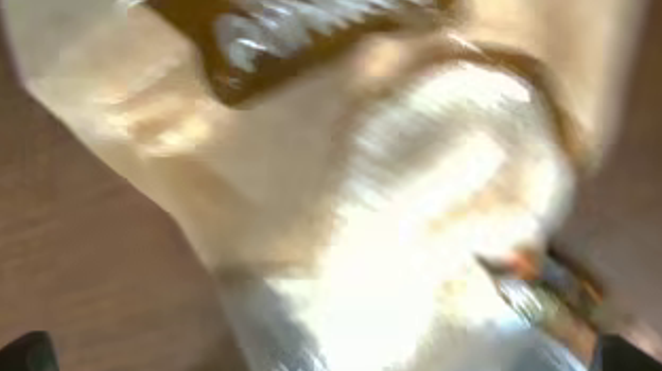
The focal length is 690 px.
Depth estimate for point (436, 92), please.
16.1 centimetres
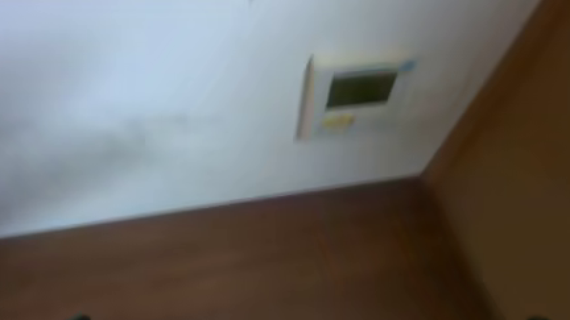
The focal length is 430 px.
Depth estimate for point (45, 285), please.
54.8 centimetres
